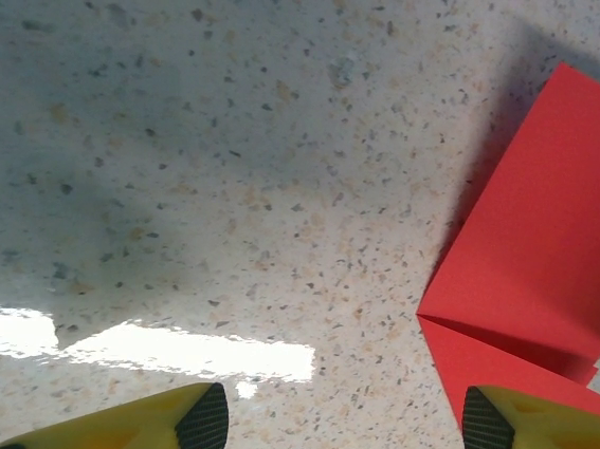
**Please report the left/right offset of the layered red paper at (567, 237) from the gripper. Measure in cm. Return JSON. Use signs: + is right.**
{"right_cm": 8.6}

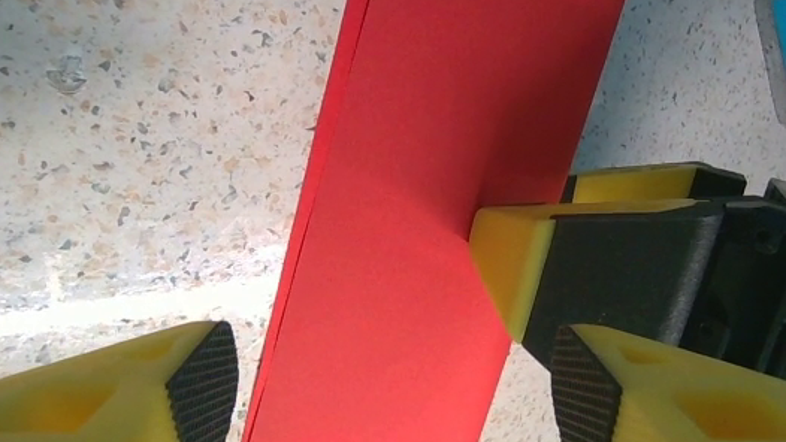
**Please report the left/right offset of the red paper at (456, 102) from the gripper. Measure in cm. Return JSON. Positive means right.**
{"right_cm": 1.9}

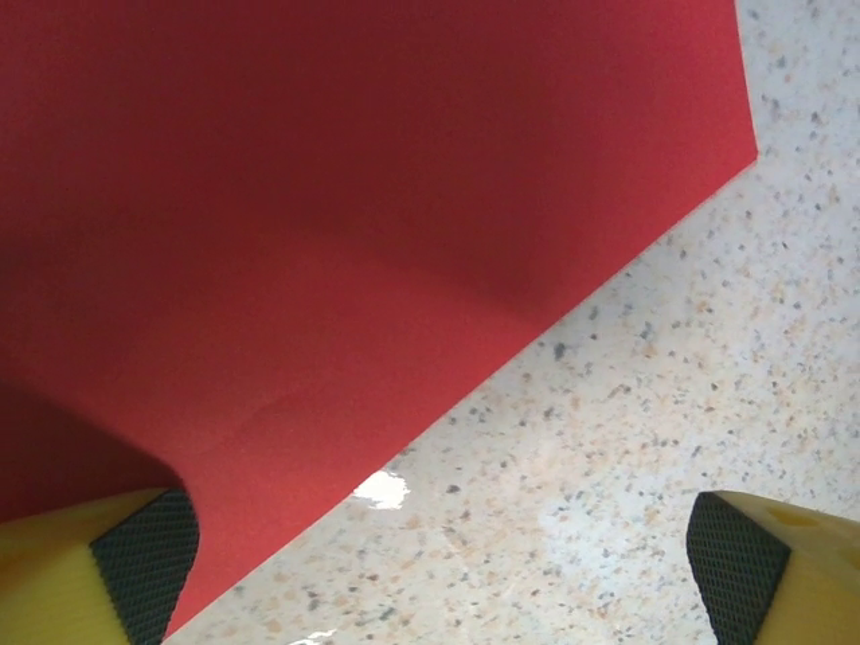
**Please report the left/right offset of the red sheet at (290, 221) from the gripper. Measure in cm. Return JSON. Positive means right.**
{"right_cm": -2.4}

